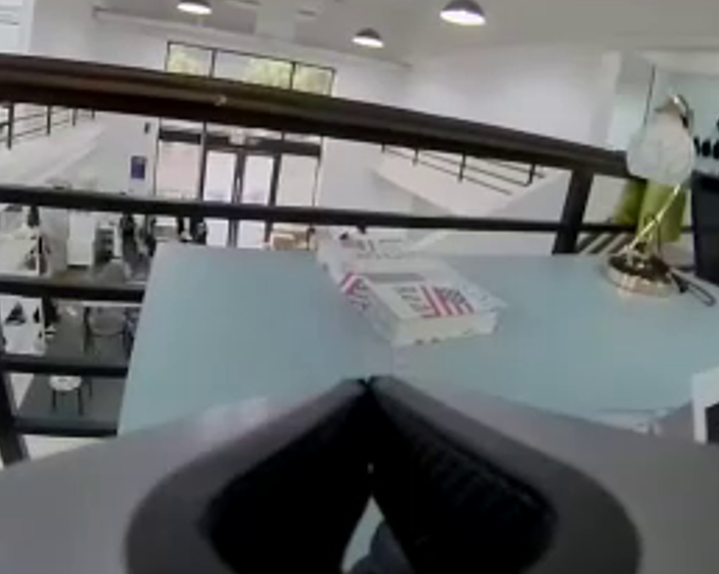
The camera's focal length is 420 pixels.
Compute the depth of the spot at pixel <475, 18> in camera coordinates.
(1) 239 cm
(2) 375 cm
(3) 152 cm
(2) 375 cm
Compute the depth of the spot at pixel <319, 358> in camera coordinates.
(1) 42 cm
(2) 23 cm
(1) 42 cm
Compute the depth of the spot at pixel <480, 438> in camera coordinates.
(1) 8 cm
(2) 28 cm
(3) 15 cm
(1) 8 cm
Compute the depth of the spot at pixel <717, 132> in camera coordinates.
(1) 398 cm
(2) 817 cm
(1) 398 cm
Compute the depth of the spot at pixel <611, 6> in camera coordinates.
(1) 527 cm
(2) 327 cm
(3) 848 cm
(2) 327 cm
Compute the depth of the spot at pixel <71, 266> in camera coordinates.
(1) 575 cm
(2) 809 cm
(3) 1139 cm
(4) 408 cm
(1) 575 cm
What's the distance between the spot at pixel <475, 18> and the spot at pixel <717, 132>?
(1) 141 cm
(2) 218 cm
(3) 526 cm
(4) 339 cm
(4) 339 cm
